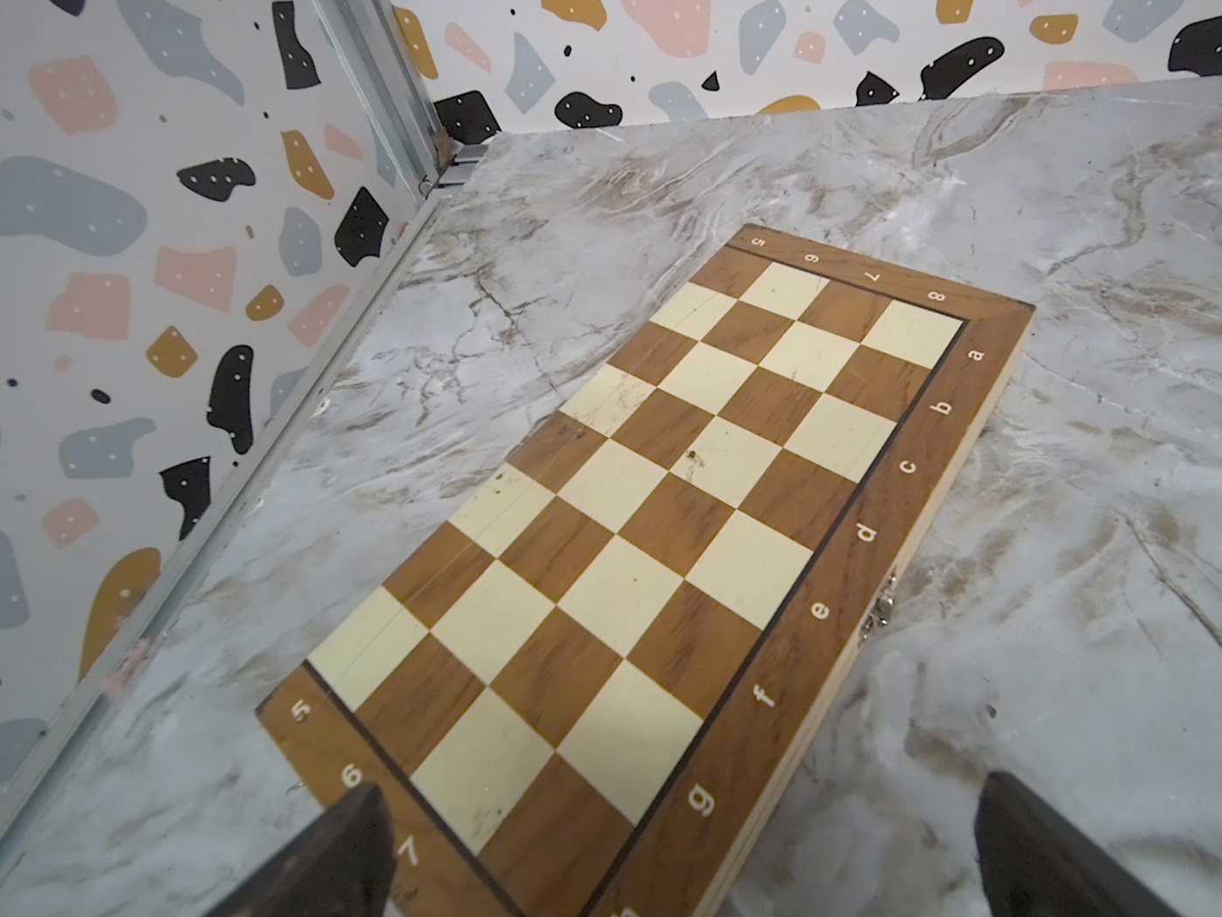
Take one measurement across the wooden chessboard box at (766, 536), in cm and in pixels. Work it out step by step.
True size ≈ 23.9 cm
Endpoints: (398, 909), (1004, 297)
Apparent size = √((1004 - 398)² + (909 - 297)²) = 861 px
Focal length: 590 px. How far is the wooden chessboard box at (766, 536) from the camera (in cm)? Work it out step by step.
Distance = focal length × true size / apparent size = 590 × 23.9 / 861 = 16.4 cm
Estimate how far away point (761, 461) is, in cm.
17.8
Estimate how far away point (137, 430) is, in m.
0.278
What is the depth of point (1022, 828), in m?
0.082
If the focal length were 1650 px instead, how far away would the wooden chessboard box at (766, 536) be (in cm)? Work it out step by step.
Distance = focal length × true size / apparent size = 1650 × 23.9 / 861 = 45.8 cm
